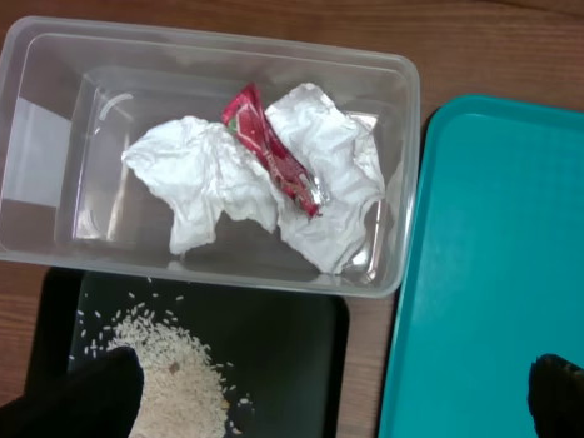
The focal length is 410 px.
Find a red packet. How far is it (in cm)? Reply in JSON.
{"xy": [243, 114], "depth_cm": 36.4}
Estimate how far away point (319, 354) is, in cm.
39.2
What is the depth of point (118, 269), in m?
0.298
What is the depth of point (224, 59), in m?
0.332
